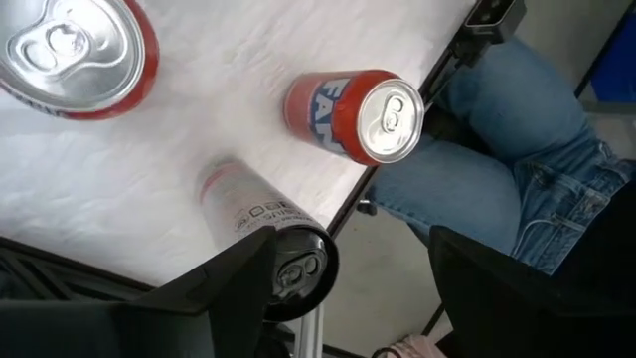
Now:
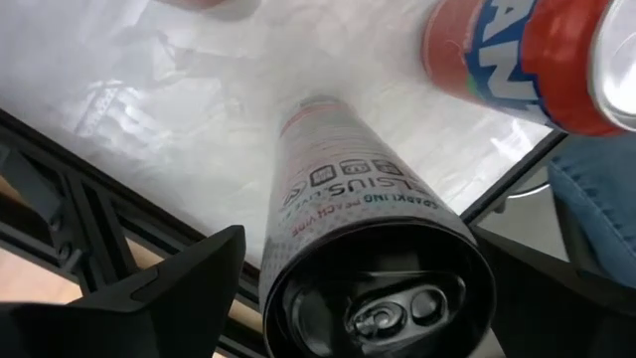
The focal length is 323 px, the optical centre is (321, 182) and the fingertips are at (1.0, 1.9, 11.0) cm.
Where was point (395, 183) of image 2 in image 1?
[292, 211]
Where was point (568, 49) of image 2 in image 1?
[350, 129]
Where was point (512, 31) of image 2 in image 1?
[327, 118]
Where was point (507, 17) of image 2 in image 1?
[324, 110]
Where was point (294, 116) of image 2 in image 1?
[211, 176]
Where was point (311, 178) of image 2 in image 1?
[251, 213]
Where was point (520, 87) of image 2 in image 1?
[336, 145]
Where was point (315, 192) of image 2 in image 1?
[256, 219]
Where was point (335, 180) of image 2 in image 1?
[265, 212]
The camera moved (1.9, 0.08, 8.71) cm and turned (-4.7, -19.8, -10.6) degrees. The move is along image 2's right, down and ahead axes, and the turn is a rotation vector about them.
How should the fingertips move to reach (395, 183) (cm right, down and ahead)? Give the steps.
Match in image 1: (292, 211)
Lens distortion: small
Corrected for the turn = (292, 211) rotated by (4.7, 19.8, 10.6) degrees = (402, 189)
Disparity in x = 402 - 395 = 7 px, too small to triangulate
Depth ≈ 9.0 cm
Right of the camera = (x - centre x) * depth / focal length = (395 - 321) * 9.0 / 323 = 2.1 cm
Down from the camera = (y - centre y) * depth / focal length = (183 - 182) * 9.0 / 323 = 0.0 cm
From the fingertips = (right, down, depth) - fingertips = (2.1, 0.0, 9.0) - (1.0, 1.9, 11.0) = (1.1, -1.9, -2.0) cm
Between the fingers? no
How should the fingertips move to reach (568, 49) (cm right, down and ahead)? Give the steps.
Match in image 1: (350, 129)
Lens distortion: small
Corrected for the turn = (350, 129) rotated by (4.7, 19.8, 10.6) degrees = (486, 112)
Disparity in x = 486 - 568 = -82 px
Pixels from centre = 486 - 321 = 165 px
Depth = (focal length * move right - pixels from centre * move ahead) / disparity = (323 * 1.9 - 165 * 8.71) / (-82) = (613.7 - 1437.15) / (-82) = -823.45 / (-82) = 10.0 cm
Right of the camera ≈ 7.8 cm
Down from the camera ≈ -4.2 cm
From the fingertips = (right, down, depth) - fingertips = (7.8, -4.2, 10.0) - (1.0, 1.9, 11.0) = (6.8, -6.1, -1.0) cm
Between the fingers? no
